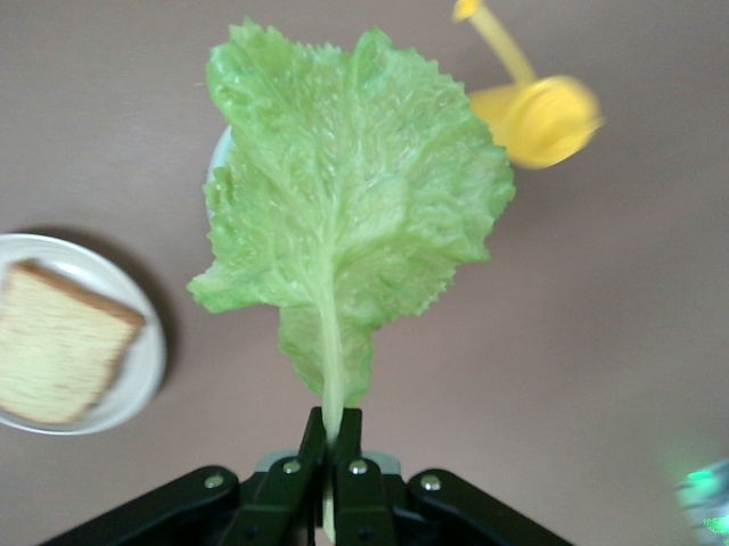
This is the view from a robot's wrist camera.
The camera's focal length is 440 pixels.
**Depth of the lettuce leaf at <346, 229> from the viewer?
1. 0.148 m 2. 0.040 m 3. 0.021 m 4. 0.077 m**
1

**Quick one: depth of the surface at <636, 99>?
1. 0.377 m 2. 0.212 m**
1

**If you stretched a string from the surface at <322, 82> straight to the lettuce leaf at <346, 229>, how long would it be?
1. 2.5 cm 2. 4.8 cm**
2

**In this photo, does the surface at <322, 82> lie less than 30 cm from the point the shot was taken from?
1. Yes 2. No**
1

